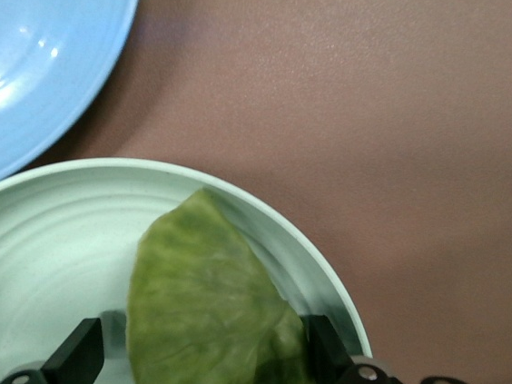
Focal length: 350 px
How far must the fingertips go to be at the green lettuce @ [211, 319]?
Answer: The green lettuce @ [211, 319] is 3.9cm away.
